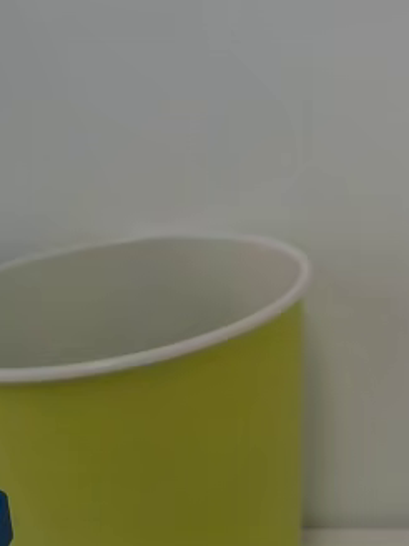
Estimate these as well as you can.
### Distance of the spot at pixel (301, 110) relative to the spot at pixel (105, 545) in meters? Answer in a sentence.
Taking depth into account, the spot at pixel (105, 545) and the spot at pixel (301, 110) are 0.267 meters apart.

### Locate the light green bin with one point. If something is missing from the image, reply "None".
(155, 530)

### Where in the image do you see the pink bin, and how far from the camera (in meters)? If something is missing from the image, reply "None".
None

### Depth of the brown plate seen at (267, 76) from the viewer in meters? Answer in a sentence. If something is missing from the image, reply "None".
None

